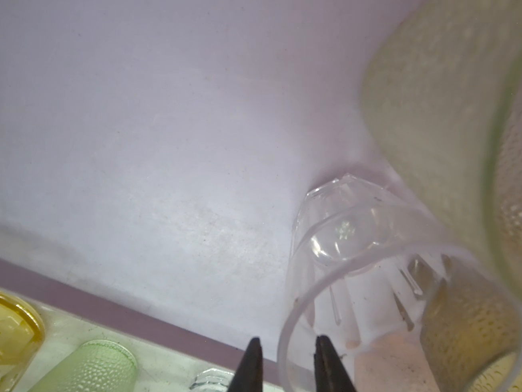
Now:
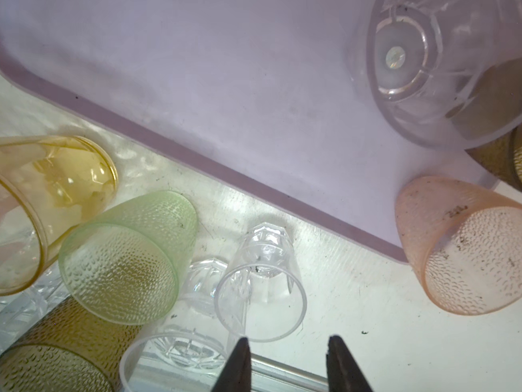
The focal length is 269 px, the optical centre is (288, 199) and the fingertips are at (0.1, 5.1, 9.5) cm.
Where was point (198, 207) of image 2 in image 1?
[138, 354]
